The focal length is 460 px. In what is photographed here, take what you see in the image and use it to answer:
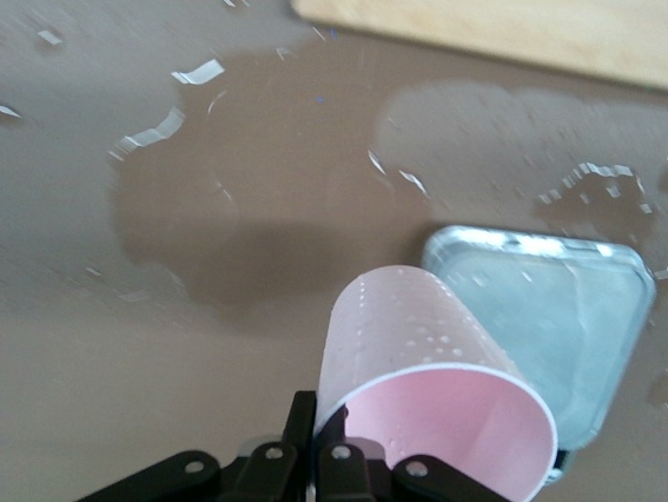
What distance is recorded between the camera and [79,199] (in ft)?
0.965

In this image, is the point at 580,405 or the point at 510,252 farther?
the point at 580,405

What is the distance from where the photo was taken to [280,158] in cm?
28.6

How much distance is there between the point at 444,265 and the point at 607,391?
149mm

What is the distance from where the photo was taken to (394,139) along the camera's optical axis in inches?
11.13

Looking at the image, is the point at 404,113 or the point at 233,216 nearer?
the point at 404,113

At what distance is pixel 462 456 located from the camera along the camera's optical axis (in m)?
0.166

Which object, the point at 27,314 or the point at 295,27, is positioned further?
the point at 27,314

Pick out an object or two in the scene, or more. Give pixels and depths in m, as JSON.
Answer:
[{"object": "pink cup", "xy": [440, 404], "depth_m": 0.185}]

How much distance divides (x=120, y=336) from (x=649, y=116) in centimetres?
38.1

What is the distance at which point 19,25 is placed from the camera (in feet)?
0.856

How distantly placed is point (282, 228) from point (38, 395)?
0.748 ft

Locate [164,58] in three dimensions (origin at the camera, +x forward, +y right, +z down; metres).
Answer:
(0.267, -0.097, -0.111)

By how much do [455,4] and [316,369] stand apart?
0.830ft

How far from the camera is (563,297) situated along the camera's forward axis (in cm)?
27.6

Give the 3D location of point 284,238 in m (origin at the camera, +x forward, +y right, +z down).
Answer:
(0.304, -0.032, -0.008)

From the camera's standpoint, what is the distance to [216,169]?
28.8 cm

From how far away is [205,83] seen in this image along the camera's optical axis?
271 mm
